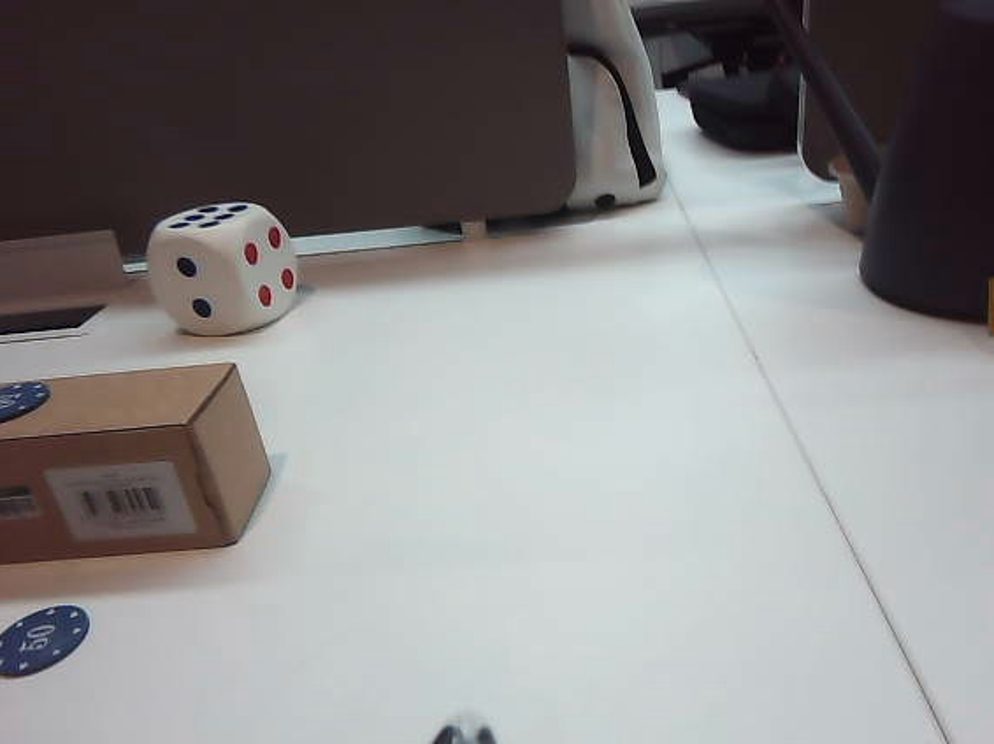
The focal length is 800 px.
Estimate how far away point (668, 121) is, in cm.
114.9
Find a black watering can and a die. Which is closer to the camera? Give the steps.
Black watering can: at (980, 188), depth ~ 49.0 cm
Die: at (223, 267), depth ~ 58.5 cm
Compare the depths: 49.0 < 58.5
Answer: black watering can
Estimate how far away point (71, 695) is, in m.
0.31
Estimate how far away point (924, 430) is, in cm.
41.2
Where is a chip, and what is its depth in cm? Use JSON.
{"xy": [32, 644], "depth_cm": 33.3}
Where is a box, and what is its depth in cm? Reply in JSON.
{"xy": [134, 460], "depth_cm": 35.9}
